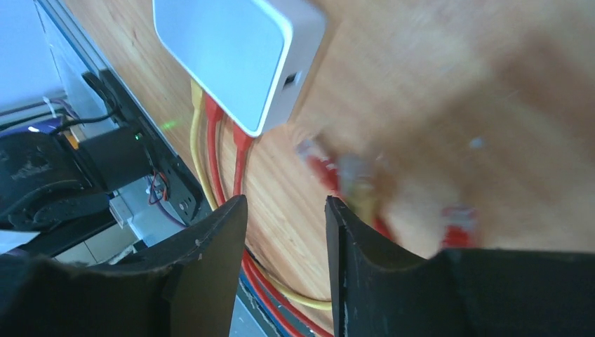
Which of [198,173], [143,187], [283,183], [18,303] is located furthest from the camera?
[143,187]

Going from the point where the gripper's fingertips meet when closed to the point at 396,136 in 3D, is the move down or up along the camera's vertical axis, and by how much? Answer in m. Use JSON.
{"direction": "up", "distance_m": 0.031}

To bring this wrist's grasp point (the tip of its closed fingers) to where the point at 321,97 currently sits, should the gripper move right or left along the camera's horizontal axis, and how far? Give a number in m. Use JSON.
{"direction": "right", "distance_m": 0.019}

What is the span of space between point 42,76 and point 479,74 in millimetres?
694

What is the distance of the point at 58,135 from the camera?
0.978 feet

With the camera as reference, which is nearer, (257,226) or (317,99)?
(317,99)

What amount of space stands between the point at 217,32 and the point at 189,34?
2.7 cm

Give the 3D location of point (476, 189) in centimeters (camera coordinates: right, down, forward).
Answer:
(7.0, 0.9, 11.5)

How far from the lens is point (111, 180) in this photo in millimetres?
312

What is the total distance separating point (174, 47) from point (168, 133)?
0.149 meters

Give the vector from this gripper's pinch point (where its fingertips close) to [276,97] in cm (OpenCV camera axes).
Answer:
(-0.2, -5.1, -0.6)

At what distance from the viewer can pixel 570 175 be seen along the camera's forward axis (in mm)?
93

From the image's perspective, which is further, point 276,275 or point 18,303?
point 276,275

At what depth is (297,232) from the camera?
221 mm

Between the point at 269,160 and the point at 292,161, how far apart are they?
0.023m

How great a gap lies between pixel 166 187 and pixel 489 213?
33.8 centimetres

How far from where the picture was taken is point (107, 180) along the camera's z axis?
309mm

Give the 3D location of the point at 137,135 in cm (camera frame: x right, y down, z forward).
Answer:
(-17.3, -3.5, 33.0)

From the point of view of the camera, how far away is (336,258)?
93 mm

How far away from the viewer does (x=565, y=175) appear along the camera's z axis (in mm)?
94

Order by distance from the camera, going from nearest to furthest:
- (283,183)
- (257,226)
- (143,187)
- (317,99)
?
(317,99)
(283,183)
(257,226)
(143,187)

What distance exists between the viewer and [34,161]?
26.1cm

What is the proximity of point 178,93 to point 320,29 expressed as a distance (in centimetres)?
16.8

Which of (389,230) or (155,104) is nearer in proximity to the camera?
(389,230)

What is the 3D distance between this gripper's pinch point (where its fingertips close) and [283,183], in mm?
56

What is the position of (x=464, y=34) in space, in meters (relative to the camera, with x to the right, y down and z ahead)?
(0.054, -0.042, 0.096)

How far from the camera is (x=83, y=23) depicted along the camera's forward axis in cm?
34.4
